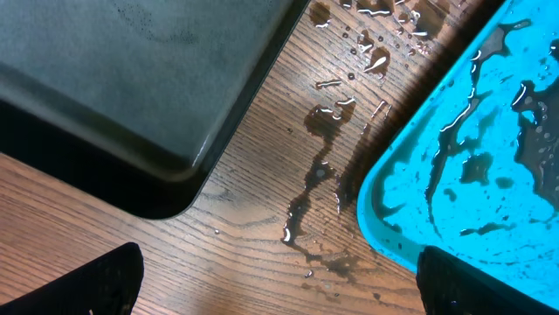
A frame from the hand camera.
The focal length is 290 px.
How far forward, along the gripper's axis, is the light blue plate at column 515, row 254 from the tips of the jaws? Report lengths in inches.

3.6

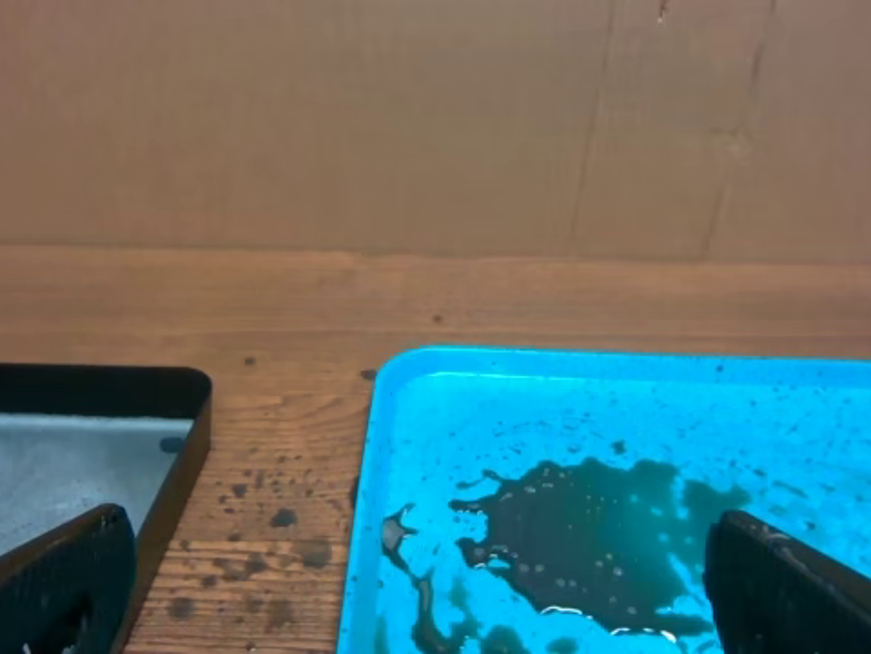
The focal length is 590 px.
How far forward, along the gripper's axis, is the tray at column 525, row 438 from the tips of the jaws? Report lengths in inches.

8.8

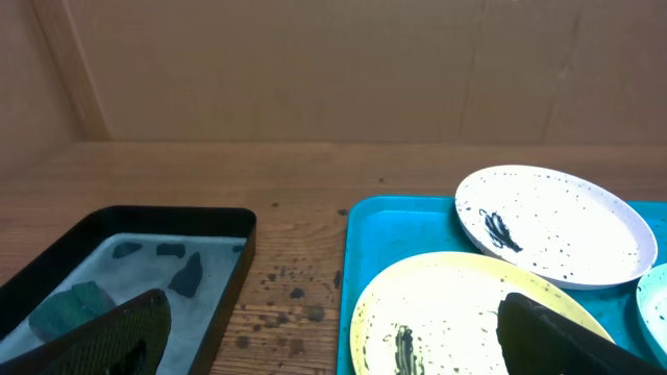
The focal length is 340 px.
How far forward, along the gripper's axis, is the tray at column 401, row 227 from the tips of the jaws? Report lengths in inches.

10.1

